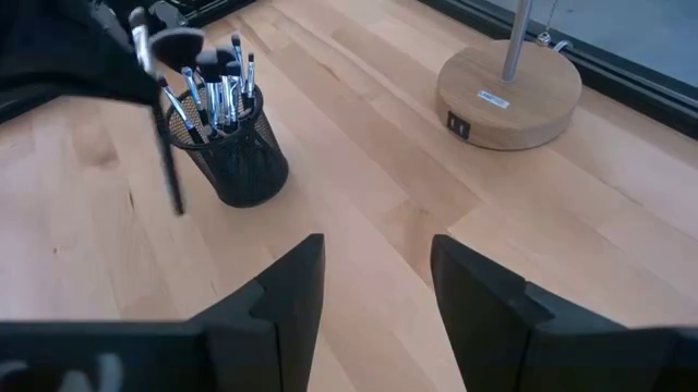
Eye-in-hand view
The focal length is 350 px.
Between point (x=613, y=137) and point (x=346, y=305), the one closer to the camera is point (x=346, y=305).
The cup at (x=249, y=167) is at a depth of 32 cm.
From the cup at (x=249, y=167) to point (x=242, y=88) it is 7 cm.
